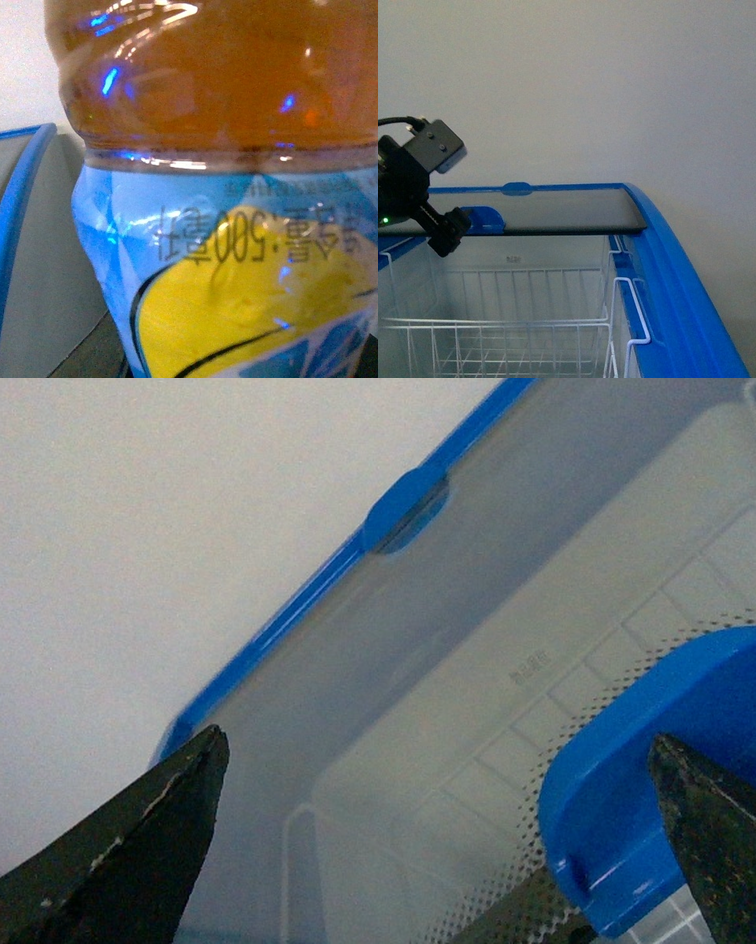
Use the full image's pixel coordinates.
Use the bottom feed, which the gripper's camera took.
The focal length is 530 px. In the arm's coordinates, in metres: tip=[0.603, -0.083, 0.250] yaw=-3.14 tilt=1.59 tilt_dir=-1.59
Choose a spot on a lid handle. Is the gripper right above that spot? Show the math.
Lid handle: at (614, 760)
Going straight down, the gripper lands at: (523, 820)
Error right in the picture ~ 0.023 m
Error up in the picture ~ -0.004 m
Picture right, in the arm's axes = (cos(yaw), sin(yaw)) = (cos(-3.14), sin(-3.14)) = (-1.000, -0.002)
Picture up, in the arm's axes = (-sin(yaw), cos(yaw)) = (0.002, -1.000)
Move = error right * picture right + error up * picture up = 0.023 * (-1.000, -0.002) + (-0.004) * (0.002, -1.000) = (-0.023, 0.004) m
Target = tip + move = (0.603, -0.083) + (-0.023, 0.004) = (0.580, -0.079) m
Length of the move = sqrt((-0.023)**2 + 0.004**2) = 0.023 m
Lined up (within 0.02 m)? 0.023 >= 0.02, so no
